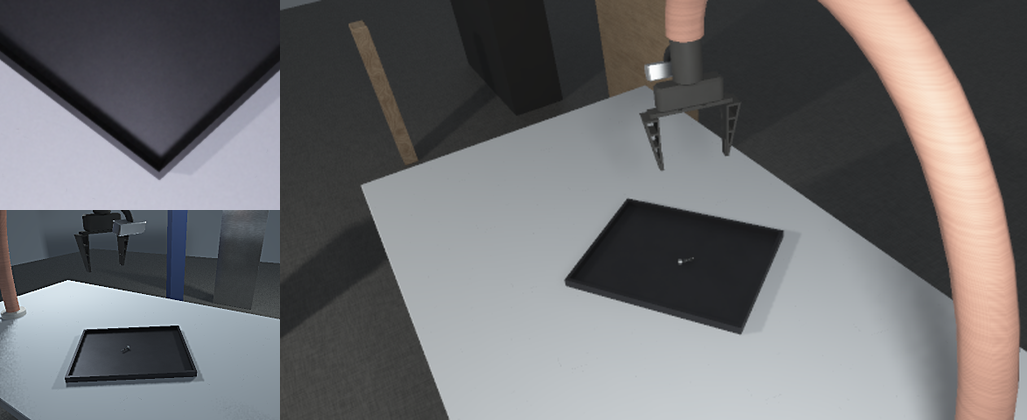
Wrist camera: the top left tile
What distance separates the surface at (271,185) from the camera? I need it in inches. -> ~15.6 inches
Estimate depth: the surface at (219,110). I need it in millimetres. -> ~352 millimetres
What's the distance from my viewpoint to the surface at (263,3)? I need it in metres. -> ~0.311 metres
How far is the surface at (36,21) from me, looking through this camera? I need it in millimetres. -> ~323 millimetres
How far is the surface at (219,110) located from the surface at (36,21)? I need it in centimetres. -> ~17.7 centimetres
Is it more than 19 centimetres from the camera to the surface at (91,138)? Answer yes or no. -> yes
